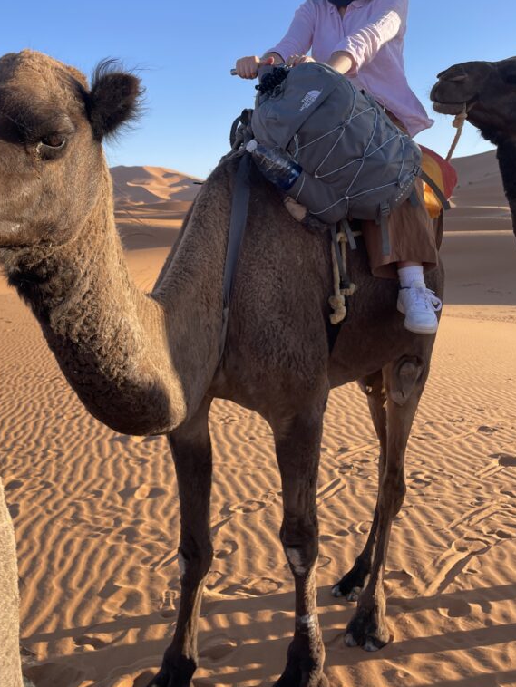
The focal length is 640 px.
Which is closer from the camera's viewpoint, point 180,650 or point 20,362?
point 180,650

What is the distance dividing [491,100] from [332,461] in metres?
4.70

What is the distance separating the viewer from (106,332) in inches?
85.7

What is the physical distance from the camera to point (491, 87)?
12.3ft

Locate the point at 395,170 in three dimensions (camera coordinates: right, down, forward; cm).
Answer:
(69, -87, 320)

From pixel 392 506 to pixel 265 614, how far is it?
111cm

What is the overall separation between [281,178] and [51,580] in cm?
367

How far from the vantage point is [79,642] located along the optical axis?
4.18 m

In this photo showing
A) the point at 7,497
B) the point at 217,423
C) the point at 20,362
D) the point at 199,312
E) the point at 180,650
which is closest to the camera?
the point at 199,312

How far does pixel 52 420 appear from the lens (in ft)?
29.8

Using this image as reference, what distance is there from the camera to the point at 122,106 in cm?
210

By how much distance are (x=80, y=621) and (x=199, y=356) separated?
2.65m

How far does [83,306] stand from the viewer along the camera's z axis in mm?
2121

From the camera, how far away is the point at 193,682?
147 inches

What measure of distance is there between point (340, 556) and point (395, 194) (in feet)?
10.2

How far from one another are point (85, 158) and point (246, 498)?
15.9 ft

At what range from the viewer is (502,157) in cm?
388

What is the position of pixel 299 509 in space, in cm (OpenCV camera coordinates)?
(20, 82, 323)

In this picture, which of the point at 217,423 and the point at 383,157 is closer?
the point at 383,157

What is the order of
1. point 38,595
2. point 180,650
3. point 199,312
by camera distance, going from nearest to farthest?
1. point 199,312
2. point 180,650
3. point 38,595

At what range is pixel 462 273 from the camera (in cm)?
2798

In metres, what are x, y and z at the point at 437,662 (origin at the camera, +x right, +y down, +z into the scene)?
(1.04, 1.85, 3.91)

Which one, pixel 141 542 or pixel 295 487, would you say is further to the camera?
pixel 141 542
